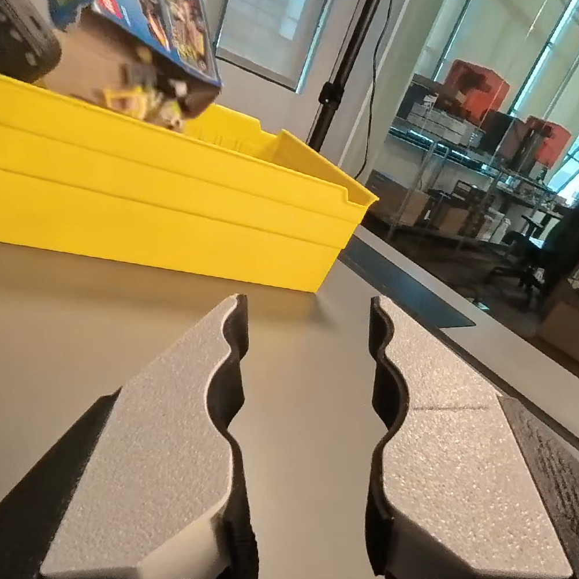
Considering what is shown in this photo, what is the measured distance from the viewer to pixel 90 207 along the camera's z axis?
1.048 ft

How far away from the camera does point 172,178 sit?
0.326 meters

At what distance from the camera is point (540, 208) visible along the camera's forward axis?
4944 mm

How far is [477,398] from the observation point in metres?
0.089

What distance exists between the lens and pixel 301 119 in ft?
12.071

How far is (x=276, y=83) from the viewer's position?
347.5 centimetres

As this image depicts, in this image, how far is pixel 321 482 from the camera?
223 mm

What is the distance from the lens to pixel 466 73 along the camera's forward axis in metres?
3.889

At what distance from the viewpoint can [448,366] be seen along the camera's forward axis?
9.9 centimetres
